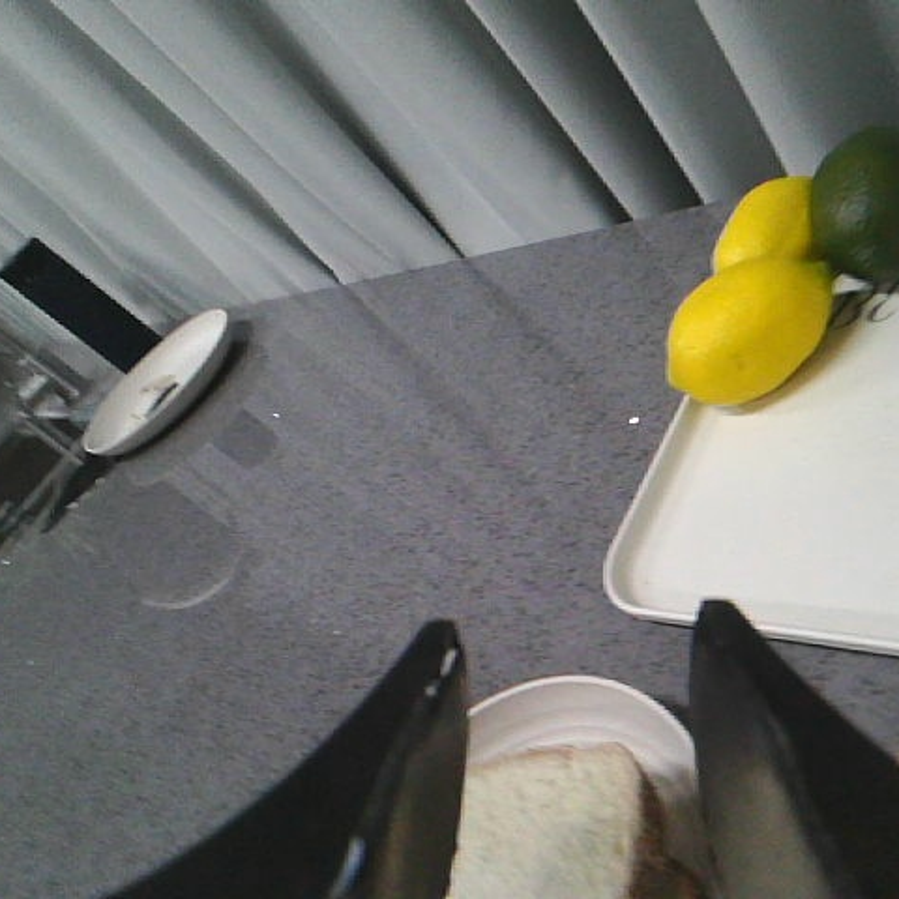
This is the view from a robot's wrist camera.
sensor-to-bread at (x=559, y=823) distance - 30.0 centimetres
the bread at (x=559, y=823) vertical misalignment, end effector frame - 15.4 centimetres down
